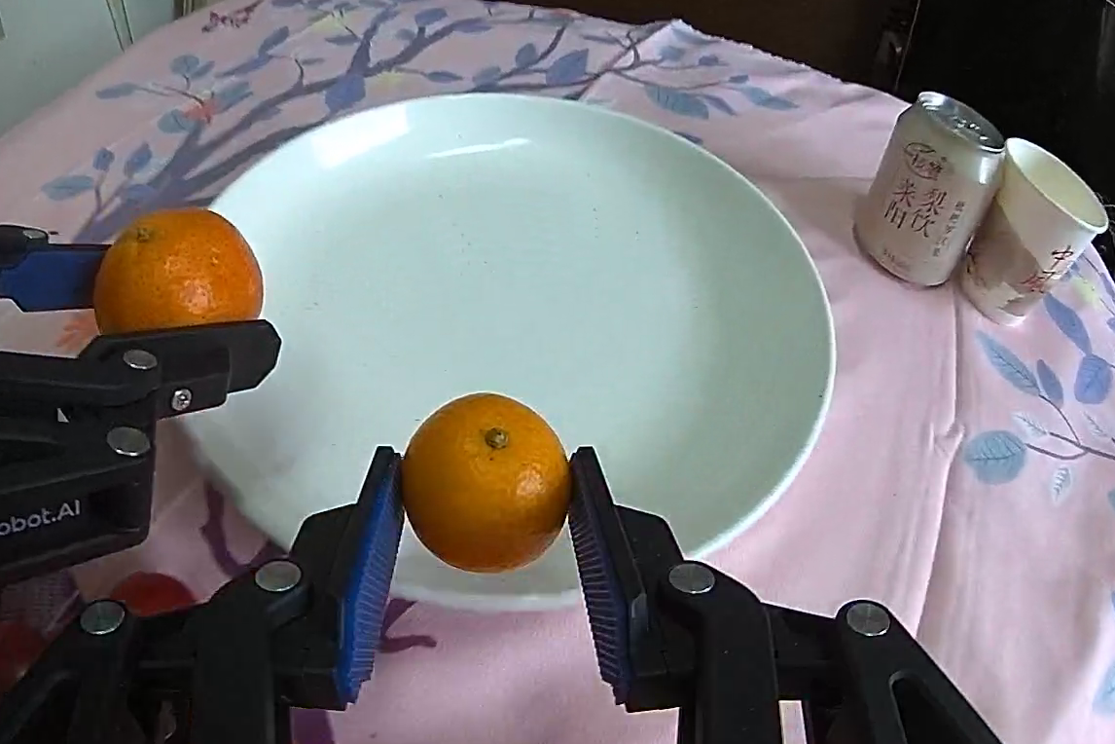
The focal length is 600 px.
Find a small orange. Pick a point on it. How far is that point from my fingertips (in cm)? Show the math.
Where the fingertips would meet: at (492, 479), depth ≈ 12.9 cm
Small orange: at (486, 483), depth ≈ 10.7 cm
Forward = object depth - fingertip depth = 10.7 - 12.9 = -2.2 cm
Right of the fingertips ≈ -0.1 cm
Down from the fingertips ≈ -0.5 cm
Straight-line distance = √(forward² + right² + down²) = √((-2.2)² + (-0.1)² + (-0.5)²) = 2.3 cm
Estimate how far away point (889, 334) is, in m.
0.236
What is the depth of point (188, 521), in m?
0.178
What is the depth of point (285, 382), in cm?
21.1
